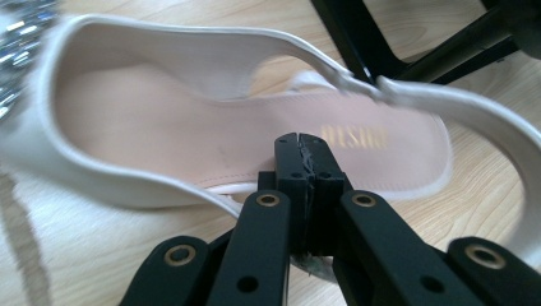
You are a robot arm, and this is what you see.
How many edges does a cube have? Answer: Twelve edges
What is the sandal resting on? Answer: The sandal is resting on a light wood-patterned surface.
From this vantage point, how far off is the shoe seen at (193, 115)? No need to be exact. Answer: The camera is 16cm from the shoe seen at (193, 115).
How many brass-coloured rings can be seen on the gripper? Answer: There are four brass-coloured rings on the gripper.
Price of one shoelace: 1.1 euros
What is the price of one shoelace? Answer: One shoelace costs 1.1 euros.
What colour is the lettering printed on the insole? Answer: The lettering is gold.
